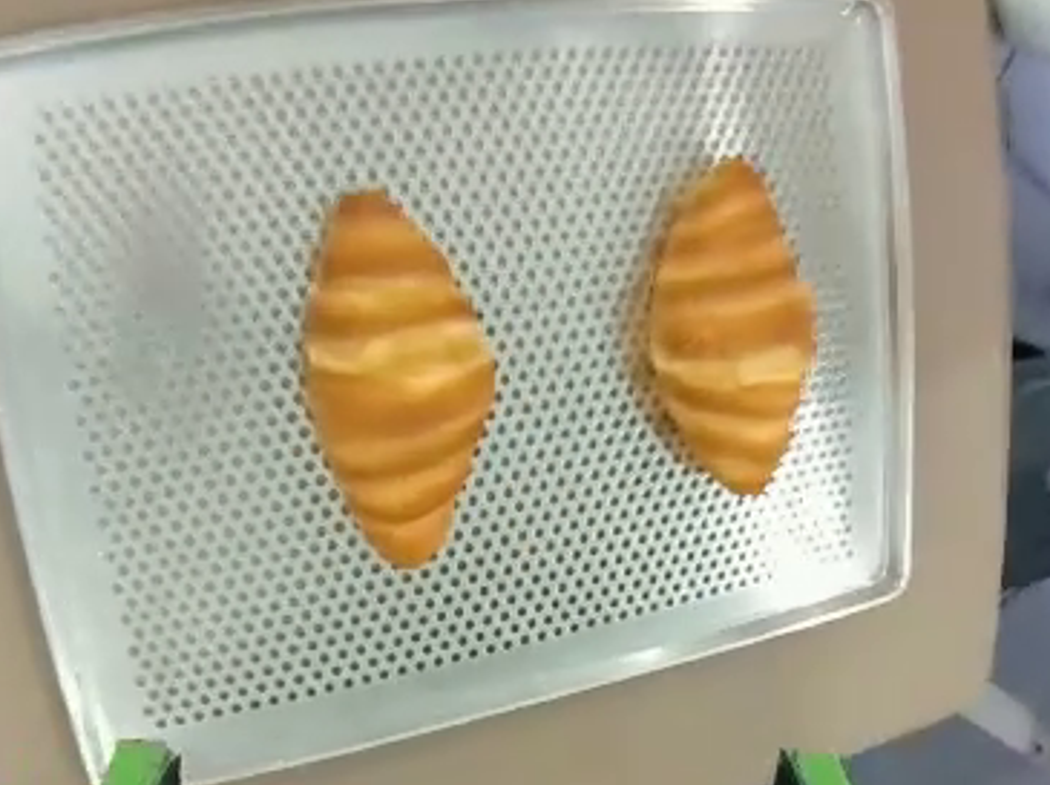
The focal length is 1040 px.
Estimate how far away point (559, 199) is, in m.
0.42
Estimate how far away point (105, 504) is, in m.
0.39
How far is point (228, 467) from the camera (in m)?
0.40
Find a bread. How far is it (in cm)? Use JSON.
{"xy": [398, 355], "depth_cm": 36.8}
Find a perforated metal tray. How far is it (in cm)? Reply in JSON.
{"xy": [148, 168], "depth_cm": 36.8}
